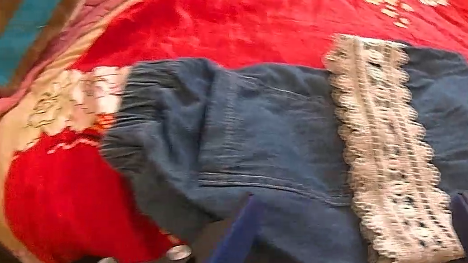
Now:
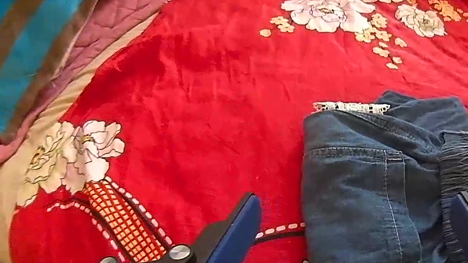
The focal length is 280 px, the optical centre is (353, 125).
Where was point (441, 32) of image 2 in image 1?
[444, 3]
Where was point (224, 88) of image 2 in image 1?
[240, 35]
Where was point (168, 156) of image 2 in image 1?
hidden
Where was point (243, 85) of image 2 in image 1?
[259, 33]
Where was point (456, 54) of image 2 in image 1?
[458, 21]
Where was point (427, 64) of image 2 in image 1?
[432, 26]
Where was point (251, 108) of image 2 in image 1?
[269, 51]
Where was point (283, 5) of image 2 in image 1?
out of view
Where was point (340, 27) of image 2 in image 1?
out of view
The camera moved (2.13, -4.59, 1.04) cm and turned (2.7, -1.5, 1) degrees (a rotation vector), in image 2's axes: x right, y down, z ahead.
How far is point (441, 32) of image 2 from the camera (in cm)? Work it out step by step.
In image 1: (444, 3)
Lens distortion: too large to triangulate
Estimated depth: about 48.2 cm
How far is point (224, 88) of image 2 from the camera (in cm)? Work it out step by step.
In image 1: (240, 35)
Lens distortion: too large to triangulate
Estimated depth: about 28.5 cm
